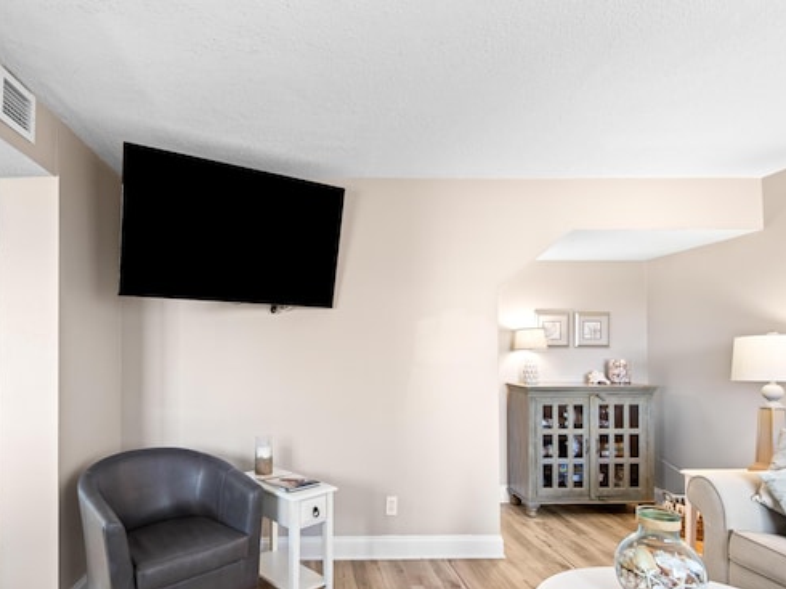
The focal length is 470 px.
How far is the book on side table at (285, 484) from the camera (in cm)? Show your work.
Edges: (257, 477), (320, 484)
Physical size ~ 32.9 cm
Size in pixels = sqrt((320 - 257)**2 + (484 - 477)**2) = 63 px
Depth = focal length * physical size / size in pixels = 470 * 32.9 / 63 = 245.4 cm
